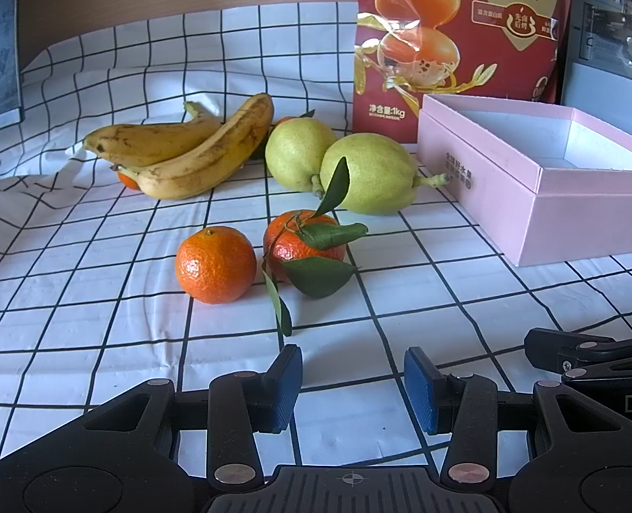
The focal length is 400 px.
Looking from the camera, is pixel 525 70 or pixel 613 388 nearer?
pixel 613 388

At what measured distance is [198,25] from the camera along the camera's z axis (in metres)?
0.411

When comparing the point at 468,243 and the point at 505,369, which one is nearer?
the point at 505,369

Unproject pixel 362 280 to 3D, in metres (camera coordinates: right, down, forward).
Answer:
(0.026, 0.013, 0.223)

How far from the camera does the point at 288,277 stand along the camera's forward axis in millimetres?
205

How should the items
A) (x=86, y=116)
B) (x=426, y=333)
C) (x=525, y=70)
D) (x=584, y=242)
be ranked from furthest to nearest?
(x=86, y=116) > (x=525, y=70) > (x=584, y=242) > (x=426, y=333)

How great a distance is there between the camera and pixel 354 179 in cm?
25.5

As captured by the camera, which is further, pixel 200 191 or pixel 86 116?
pixel 86 116

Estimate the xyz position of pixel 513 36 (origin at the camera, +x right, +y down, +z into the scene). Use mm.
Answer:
(208, -241, 342)

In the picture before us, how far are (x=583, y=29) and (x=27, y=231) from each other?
68.9cm

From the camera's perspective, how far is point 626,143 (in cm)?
29.1

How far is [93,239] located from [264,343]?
0.183 meters

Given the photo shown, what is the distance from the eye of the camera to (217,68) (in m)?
0.423

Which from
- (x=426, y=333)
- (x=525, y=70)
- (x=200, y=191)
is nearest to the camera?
(x=426, y=333)

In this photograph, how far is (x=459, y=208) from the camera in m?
0.291

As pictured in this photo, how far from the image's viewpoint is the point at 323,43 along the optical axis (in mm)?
441

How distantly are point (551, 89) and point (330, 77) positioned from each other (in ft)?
0.914

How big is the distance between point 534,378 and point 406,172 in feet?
0.507

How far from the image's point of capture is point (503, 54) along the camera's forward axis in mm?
353

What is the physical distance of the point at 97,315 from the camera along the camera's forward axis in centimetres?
20.2

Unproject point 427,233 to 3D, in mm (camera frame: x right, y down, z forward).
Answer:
(75, -15, 261)

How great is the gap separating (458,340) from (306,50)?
0.406 m

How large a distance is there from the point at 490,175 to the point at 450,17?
0.707ft
